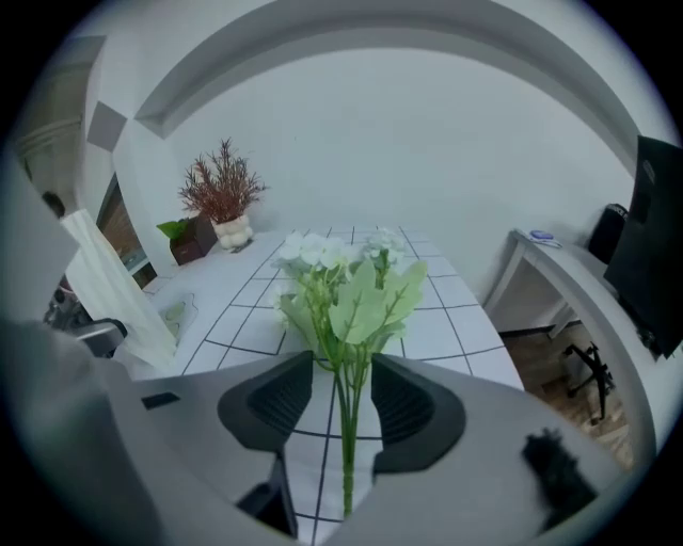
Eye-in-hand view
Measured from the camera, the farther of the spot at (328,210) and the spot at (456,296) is the spot at (328,210).
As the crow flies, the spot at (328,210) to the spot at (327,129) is 26.4 centimeters.
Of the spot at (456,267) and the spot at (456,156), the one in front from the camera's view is the spot at (456,156).
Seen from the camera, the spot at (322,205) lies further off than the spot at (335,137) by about 13.2 centimeters.
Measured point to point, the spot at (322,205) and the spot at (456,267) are 57.5 centimeters apart.
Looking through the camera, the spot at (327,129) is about 39.1 centimeters away.
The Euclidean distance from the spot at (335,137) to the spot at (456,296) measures 52.4 centimeters.
